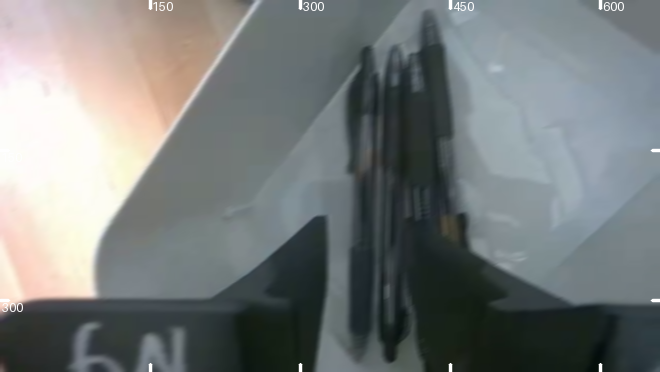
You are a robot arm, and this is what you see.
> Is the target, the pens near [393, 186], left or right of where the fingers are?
Should be right.
